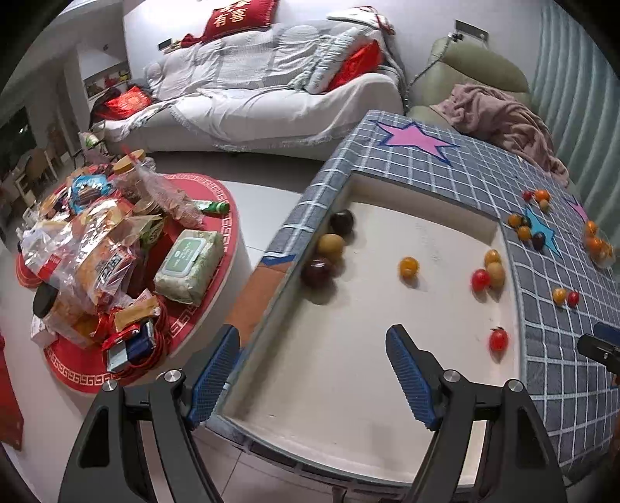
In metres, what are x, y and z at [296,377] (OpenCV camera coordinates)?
(-0.012, 0.083, 0.162)

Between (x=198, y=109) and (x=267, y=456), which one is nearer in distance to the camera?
(x=267, y=456)

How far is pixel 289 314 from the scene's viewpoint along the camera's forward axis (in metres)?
0.191

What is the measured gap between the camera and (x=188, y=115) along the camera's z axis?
3.608 feet

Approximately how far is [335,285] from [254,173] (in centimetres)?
126.2

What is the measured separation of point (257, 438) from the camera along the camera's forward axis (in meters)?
0.110

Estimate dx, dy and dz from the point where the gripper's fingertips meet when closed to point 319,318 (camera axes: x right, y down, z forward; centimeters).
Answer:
(0.6, 0.9, 6.2)

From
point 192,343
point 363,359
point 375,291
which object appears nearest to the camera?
point 363,359

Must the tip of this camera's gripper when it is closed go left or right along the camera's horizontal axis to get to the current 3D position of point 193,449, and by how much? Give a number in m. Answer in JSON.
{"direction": "left", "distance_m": 0.032}

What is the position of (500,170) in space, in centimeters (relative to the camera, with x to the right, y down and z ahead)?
(44.0, -22.2, 40.0)

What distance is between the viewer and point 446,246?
243 mm

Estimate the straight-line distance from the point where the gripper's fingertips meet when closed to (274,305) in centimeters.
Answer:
4.4

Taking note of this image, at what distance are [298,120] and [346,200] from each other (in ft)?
2.925

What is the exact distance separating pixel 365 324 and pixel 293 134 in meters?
1.074

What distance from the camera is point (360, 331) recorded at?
0.185m

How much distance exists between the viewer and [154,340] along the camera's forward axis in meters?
0.312

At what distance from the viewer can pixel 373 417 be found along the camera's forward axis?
142 millimetres

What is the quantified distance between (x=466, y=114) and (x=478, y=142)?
0.365 m

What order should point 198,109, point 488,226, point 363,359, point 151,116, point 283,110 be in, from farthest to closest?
point 151,116, point 198,109, point 283,110, point 488,226, point 363,359

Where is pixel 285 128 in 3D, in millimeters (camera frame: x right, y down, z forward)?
(-129, -651, 1006)

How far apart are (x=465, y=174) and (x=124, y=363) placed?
2.272ft

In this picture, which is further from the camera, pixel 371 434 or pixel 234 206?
pixel 234 206

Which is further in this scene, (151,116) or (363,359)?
(151,116)

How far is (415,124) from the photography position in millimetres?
521

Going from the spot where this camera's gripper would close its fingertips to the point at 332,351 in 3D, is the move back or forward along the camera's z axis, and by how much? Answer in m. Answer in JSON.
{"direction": "forward", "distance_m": 0.044}

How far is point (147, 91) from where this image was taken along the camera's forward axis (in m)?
1.488

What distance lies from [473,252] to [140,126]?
2.083m
